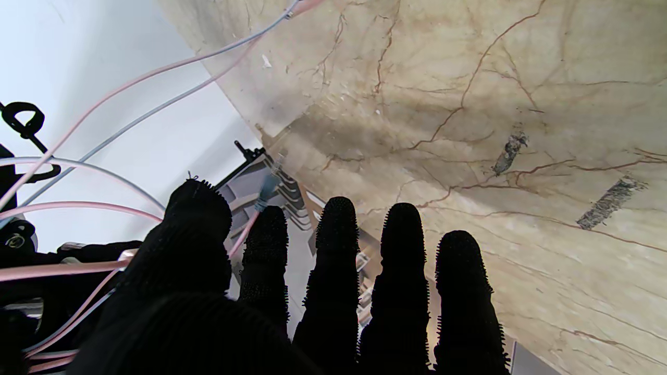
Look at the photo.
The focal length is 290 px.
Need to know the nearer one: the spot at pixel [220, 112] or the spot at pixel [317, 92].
The spot at pixel [317, 92]

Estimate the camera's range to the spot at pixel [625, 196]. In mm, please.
Roughly 136 millimeters

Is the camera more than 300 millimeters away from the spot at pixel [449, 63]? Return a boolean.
False

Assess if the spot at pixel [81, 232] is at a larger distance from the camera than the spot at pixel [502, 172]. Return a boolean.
True

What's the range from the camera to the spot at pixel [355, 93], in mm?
Roughly 262 millimeters

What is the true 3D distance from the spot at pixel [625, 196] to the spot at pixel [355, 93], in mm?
Roughly 197 millimeters

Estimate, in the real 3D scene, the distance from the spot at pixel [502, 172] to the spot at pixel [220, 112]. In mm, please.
Roughly 1542 millimeters

